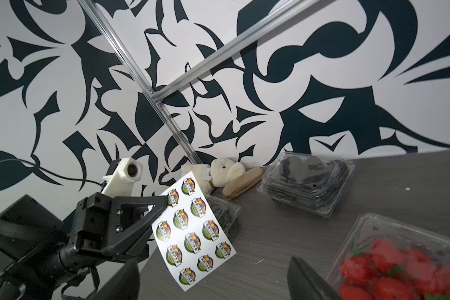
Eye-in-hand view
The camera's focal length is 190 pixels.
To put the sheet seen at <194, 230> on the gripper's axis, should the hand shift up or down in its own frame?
You'd move down.
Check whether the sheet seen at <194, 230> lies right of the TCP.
No
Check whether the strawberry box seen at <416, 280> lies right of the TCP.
Yes
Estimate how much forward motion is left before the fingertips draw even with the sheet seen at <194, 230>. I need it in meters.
0.097m ahead.
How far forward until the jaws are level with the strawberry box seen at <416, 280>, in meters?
I'd say 0.105m.
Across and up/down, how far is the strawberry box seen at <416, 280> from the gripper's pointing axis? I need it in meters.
Move the gripper 0.274m right and 0.172m down.
